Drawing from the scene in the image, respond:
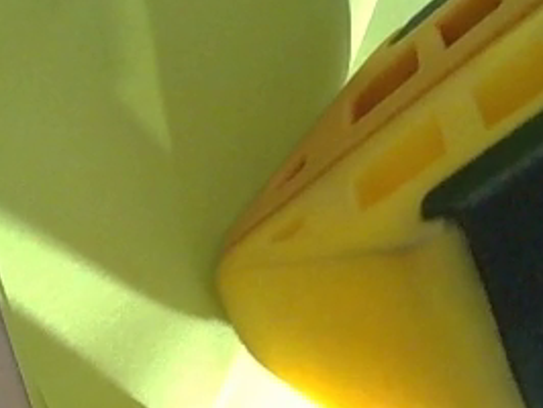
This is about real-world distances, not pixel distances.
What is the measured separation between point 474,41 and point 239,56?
0.089ft

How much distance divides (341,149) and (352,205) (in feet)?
0.043

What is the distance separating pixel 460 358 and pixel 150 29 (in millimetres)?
46

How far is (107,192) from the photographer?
0.084 m

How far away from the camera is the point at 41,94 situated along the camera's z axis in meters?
0.078

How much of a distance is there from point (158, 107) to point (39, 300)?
0.080ft

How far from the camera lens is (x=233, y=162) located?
9.6 cm

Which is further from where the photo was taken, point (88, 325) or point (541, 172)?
point (88, 325)

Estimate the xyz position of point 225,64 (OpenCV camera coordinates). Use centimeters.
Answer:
(-0.5, -1.6, 9.3)

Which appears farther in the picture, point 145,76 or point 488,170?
point 145,76

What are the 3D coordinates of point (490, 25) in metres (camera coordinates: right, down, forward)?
(0.022, -0.018, 0.081)

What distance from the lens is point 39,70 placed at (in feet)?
0.254

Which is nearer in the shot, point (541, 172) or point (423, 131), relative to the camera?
point (541, 172)

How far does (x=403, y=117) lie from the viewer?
0.269ft

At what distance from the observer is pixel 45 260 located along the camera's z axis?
0.080m

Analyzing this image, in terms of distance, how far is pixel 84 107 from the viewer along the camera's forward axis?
0.081 metres

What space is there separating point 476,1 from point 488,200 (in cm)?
4.0

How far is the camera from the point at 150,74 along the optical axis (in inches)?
3.40

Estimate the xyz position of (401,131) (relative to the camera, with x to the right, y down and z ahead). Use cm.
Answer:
(1.2, -0.7, 8.0)

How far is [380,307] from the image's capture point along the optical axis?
0.070 meters
